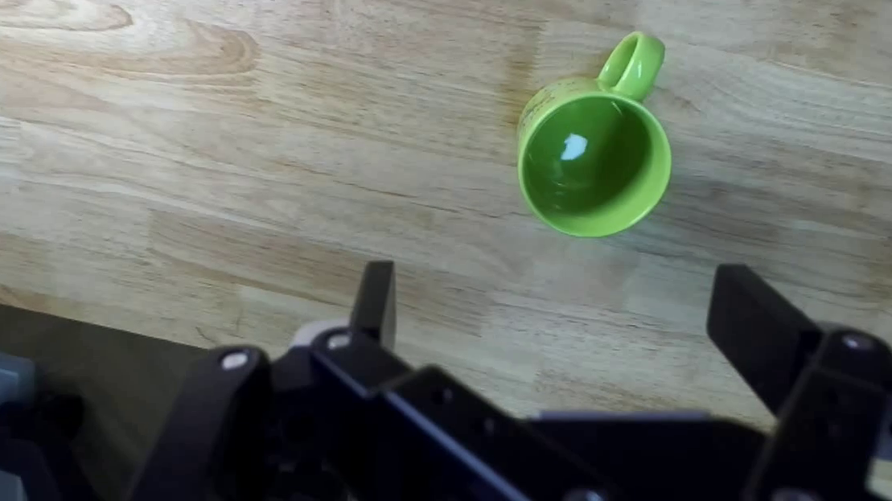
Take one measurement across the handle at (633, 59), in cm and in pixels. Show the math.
True size ~ 3.7 cm
Endpoints: (620, 94), (645, 33)
Size in pixels = sqrt((645 - 620)**2 + (94 - 33)**2) = 66 px
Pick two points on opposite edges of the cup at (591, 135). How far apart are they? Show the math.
True size ~ 8.2 cm
Endpoints: (517, 140), (664, 131)
Size in pixels = sqrt((664 - 517)**2 + (140 - 131)**2) = 147 px
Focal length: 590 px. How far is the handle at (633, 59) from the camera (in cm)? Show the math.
Distance = focal length * true size / size in pixels = 590 * 3.7 / 66 = 33.1 cm
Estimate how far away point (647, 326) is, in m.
0.471
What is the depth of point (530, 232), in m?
0.454
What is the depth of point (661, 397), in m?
0.492
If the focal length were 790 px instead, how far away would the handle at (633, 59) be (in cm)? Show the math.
Distance = focal length * true size / size in pixels = 790 * 3.7 / 66 = 44.3 cm
